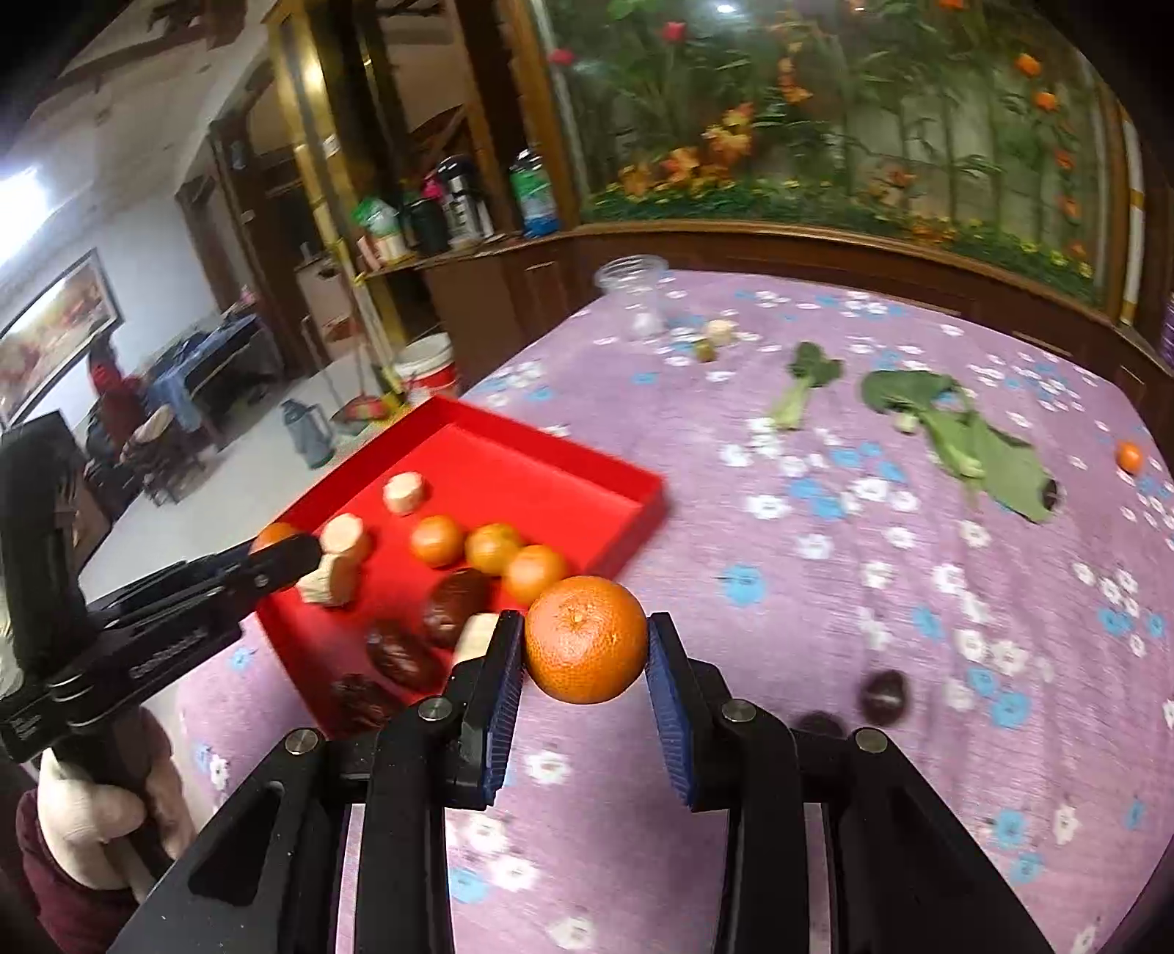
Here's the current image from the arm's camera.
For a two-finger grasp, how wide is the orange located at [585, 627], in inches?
~1.2 in.
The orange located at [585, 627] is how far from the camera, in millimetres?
~105 mm.
